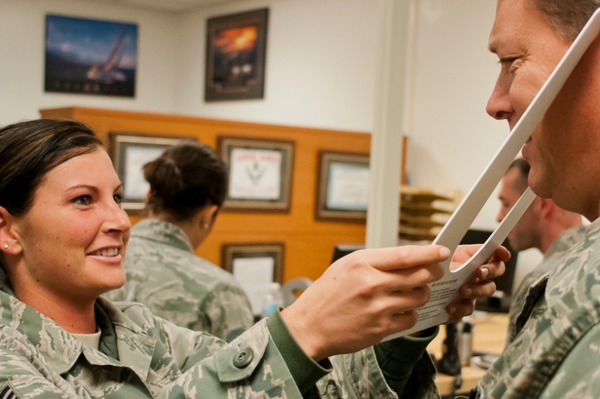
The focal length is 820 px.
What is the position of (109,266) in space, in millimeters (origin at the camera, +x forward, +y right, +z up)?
(1512, -349, -123)

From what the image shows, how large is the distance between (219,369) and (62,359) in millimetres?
563

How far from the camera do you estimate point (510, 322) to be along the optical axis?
0.92 meters

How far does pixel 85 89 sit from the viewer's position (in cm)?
709

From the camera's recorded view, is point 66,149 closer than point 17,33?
Yes

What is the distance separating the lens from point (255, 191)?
463 centimetres

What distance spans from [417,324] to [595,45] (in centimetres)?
35

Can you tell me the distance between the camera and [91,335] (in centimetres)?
149

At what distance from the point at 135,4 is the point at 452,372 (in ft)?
17.3

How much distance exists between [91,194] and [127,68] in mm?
5995

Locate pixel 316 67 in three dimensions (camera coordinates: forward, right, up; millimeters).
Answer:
(6000, 118, 962)

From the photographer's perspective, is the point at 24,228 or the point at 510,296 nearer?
the point at 24,228

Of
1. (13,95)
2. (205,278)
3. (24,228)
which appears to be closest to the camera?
(24,228)

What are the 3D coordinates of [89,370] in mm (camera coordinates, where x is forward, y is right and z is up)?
(1356, -347, -281)

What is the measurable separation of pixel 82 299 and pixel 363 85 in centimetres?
433

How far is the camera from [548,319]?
72cm

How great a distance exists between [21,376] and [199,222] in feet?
5.41

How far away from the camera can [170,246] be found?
8.86ft

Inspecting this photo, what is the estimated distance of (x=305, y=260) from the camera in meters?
4.86

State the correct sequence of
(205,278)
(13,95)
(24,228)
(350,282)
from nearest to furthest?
(350,282), (24,228), (205,278), (13,95)

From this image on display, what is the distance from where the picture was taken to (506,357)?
85 cm

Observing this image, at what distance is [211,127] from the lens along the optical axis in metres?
4.49
